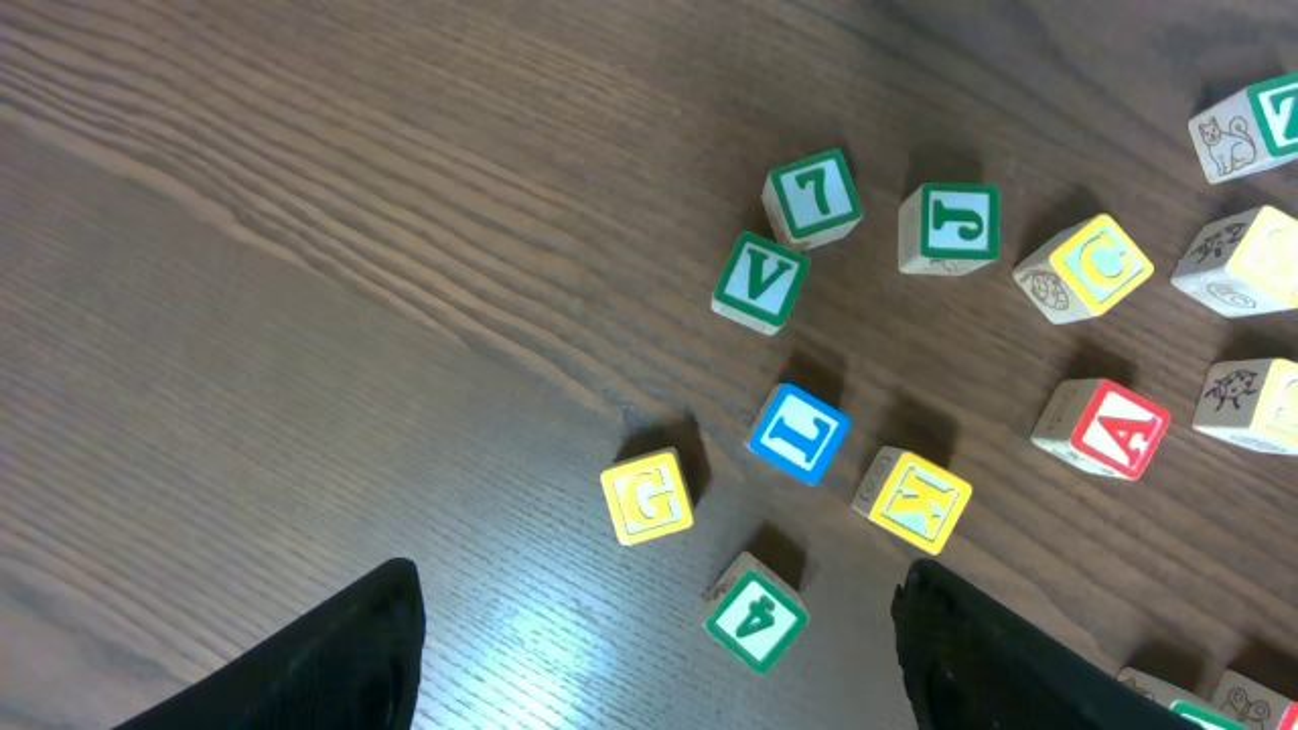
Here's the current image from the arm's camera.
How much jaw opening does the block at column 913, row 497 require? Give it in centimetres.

Looks like 3.8 centimetres.

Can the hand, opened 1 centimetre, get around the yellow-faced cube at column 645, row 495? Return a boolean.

false

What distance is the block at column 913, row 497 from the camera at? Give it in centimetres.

Approximately 24.9 centimetres.

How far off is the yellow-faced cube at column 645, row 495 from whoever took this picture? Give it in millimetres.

That's 255 millimetres.

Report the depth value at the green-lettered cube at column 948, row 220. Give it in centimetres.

That's 25.4 centimetres.

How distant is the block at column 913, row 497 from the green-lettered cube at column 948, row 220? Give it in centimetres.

Around 10.8 centimetres, point to point.

